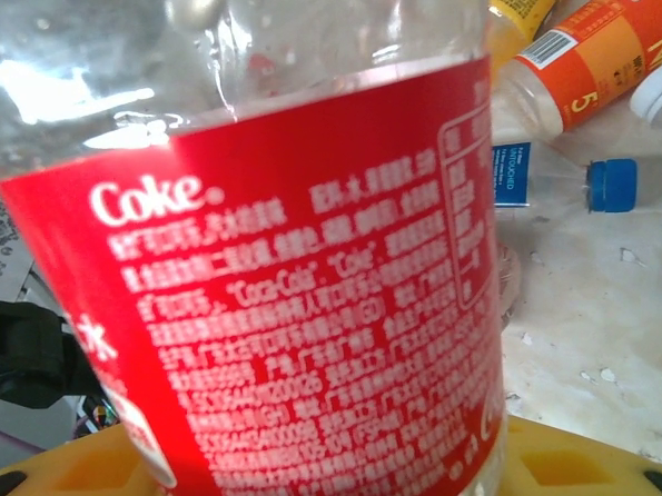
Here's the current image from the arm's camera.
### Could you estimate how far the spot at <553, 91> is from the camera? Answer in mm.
About 257 mm.

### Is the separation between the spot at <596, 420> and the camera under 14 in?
Yes.

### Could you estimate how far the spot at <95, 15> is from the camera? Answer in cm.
About 5 cm.

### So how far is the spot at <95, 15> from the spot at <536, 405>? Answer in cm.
About 29 cm.

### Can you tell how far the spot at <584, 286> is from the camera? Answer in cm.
About 27 cm.

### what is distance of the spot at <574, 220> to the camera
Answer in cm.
About 28 cm.

